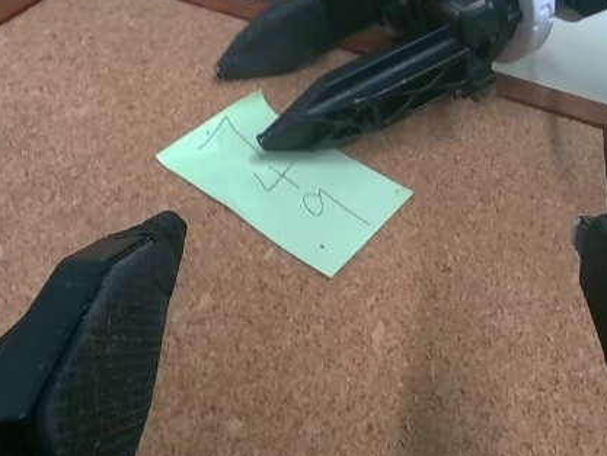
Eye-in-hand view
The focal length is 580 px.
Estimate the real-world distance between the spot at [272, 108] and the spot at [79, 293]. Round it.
roughly 16 cm
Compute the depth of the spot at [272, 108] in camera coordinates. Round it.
roughly 23 cm
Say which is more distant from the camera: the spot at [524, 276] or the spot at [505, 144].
the spot at [505, 144]
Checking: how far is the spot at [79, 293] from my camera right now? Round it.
roughly 7 cm
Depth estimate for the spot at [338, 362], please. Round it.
roughly 16 cm
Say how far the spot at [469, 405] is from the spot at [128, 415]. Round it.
roughly 10 cm
